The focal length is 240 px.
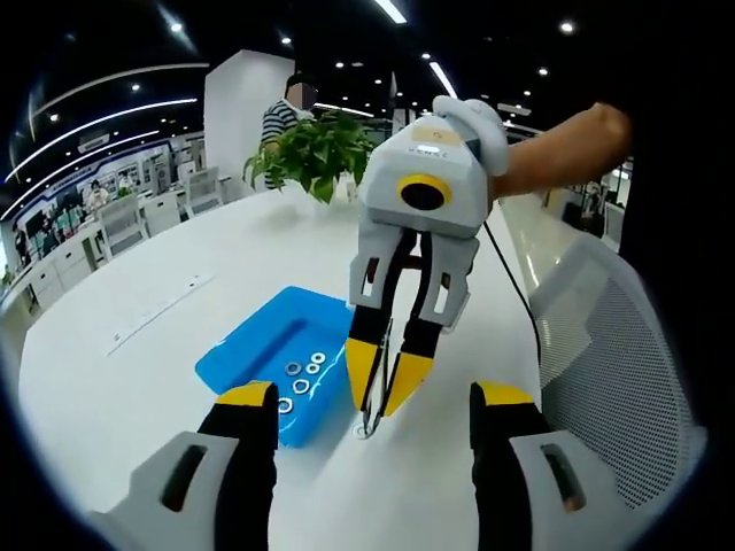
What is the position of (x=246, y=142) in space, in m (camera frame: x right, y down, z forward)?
(-1.574, -1.667, 2.397)

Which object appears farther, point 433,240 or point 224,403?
point 433,240

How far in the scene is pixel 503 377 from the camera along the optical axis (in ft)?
0.774

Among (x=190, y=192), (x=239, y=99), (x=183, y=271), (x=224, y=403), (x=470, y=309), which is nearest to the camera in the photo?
(x=224, y=403)

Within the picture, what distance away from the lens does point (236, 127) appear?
2285 mm

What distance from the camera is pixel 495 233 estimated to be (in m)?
0.659

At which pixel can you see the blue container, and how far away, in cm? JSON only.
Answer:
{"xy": [247, 357], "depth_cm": 23.8}

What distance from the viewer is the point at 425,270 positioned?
0.160m

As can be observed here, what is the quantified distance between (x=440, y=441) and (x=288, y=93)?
184.6 centimetres

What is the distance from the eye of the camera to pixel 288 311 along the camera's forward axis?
29.9 cm

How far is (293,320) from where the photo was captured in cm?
30.5

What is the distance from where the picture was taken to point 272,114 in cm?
120.1

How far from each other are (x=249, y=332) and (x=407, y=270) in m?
0.299

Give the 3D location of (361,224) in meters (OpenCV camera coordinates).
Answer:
(-0.008, -0.036, 0.167)

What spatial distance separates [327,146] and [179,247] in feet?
1.712

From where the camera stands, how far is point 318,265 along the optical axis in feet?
1.512

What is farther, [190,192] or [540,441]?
[190,192]

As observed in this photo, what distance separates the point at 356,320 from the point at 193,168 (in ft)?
11.776

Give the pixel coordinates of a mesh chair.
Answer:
(613, 344)

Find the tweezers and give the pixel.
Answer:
(368, 416)
